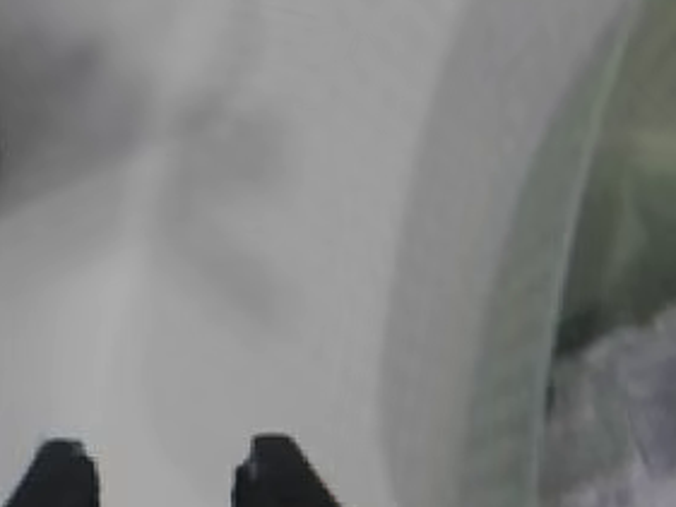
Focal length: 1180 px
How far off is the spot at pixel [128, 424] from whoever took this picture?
Approximately 33.2 centimeters.
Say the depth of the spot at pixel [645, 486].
About 31.7 centimeters from the camera.
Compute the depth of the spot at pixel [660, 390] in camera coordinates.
It's roughly 32.5 centimeters from the lens.
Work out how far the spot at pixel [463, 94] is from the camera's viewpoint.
Close to 38.0 centimeters.
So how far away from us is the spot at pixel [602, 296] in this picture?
It's 36.4 centimeters away.
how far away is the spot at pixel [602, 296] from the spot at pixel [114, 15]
I get 17.2 centimeters.
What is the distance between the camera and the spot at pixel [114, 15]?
Maybe 36.8 centimeters.
